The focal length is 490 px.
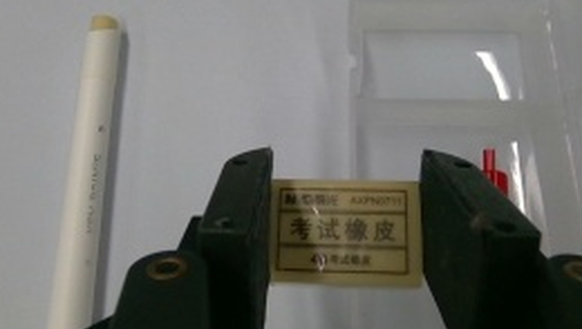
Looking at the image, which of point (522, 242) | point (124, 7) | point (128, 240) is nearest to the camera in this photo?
point (522, 242)

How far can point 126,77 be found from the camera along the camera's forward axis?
193 mm

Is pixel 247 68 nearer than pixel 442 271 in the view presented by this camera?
No

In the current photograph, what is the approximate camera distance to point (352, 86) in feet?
0.61

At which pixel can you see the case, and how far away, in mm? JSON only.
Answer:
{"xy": [448, 52], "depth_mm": 190}

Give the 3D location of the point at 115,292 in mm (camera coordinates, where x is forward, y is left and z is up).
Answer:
(167, 60, -43)

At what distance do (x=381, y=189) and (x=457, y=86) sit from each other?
0.12 metres

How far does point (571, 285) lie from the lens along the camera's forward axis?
62 mm

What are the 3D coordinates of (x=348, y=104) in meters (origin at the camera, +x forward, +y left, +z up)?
(0.185, -0.022, 0.023)

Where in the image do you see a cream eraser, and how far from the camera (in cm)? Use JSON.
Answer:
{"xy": [345, 229], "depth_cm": 8.5}

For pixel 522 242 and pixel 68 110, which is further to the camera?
pixel 68 110

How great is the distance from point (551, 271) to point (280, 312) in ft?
0.36

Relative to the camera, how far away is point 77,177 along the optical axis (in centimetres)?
16.9

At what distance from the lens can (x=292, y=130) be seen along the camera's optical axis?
183 millimetres

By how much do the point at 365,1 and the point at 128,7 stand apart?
99mm

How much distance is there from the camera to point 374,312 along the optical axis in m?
0.16

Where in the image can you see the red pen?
(493, 171)

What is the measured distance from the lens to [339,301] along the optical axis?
0.534 ft

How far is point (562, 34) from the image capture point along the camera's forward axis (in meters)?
0.19

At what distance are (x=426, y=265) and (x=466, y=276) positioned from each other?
0.01 m
